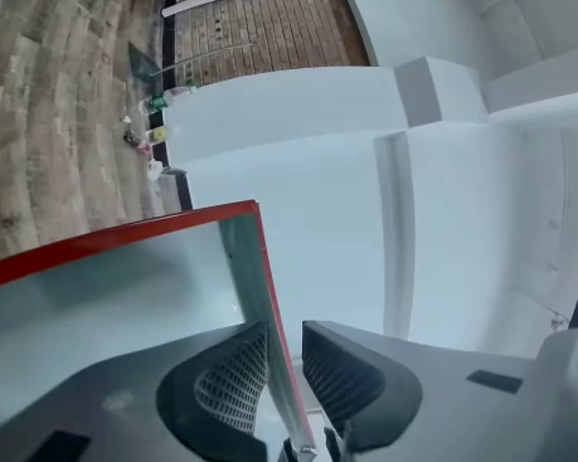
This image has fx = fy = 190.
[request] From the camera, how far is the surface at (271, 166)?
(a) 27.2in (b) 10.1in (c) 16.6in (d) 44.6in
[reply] (d) 44.6in
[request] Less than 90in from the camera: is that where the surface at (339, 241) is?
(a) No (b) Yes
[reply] (b) Yes
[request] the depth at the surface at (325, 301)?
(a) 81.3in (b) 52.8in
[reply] (b) 52.8in
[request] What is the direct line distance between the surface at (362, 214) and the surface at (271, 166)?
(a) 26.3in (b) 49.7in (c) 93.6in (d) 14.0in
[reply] (a) 26.3in
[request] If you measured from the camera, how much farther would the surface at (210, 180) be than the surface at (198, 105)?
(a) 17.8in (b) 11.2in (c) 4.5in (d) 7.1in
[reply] (b) 11.2in
